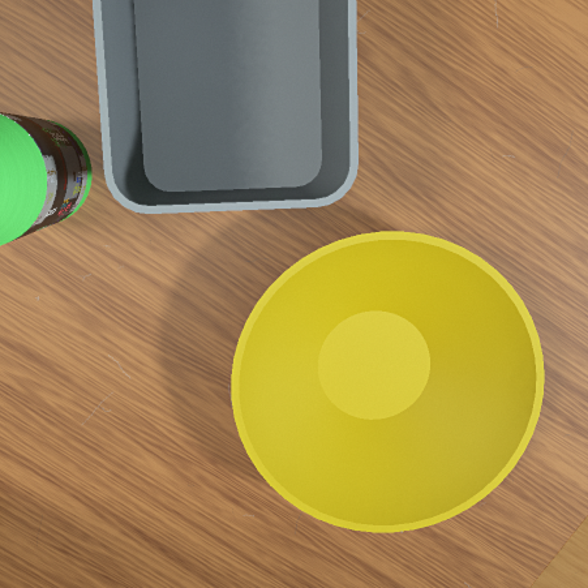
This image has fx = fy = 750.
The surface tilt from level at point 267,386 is 41°.
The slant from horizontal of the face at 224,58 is 0°.
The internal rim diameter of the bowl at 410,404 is 16.8 centimeters.
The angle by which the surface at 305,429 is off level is 40°.
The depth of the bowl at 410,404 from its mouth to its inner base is 4.2 centimeters.
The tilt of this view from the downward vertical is 12°.
